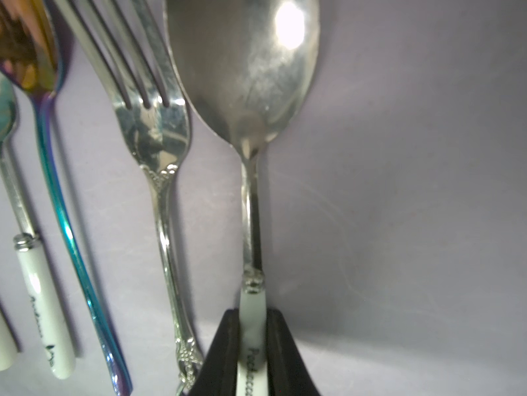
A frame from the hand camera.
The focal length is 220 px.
1. Hey, is the spoon at (9, 26) within 80 mm of your fingertips right now?
(A) No (B) Yes
(A)
2. Determine if the ornate fork at (154, 124) is positioned left of the end effector.
(A) Yes (B) No
(A)
3. Which vertical adjustment, up or down in the camera picture, aims the jaws straight at the ornate fork at (154, 124)?
(A) up (B) down
(A)
